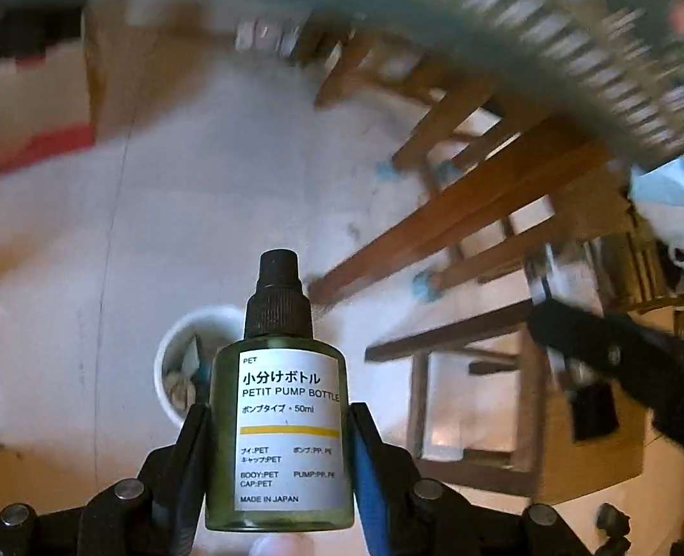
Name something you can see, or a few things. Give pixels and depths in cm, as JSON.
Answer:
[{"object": "white trash bin", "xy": [183, 365], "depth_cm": 52.5}, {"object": "small green pump bottle", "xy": [279, 448], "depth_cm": 7.8}]

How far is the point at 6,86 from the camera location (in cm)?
37.9

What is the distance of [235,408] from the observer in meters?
0.08

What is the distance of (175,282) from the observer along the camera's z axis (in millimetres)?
659

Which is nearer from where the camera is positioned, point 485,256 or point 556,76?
point 556,76

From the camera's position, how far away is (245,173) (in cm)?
79.1

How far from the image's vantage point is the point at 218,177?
76.0cm

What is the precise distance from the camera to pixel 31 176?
579 mm

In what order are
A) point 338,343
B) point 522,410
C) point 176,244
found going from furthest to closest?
point 338,343
point 176,244
point 522,410

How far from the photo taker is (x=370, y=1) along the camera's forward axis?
0.446ft

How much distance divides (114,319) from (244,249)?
0.28m

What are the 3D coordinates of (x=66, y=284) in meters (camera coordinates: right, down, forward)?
(-0.475, 0.001, 0.564)

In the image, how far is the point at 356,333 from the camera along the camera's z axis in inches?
31.26

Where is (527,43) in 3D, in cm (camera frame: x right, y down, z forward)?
(9.5, -11.5, 15.2)

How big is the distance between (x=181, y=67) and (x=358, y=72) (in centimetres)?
43.0

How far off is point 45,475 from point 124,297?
350mm

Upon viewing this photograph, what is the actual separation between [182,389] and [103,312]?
22.9cm

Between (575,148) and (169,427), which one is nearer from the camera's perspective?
(575,148)
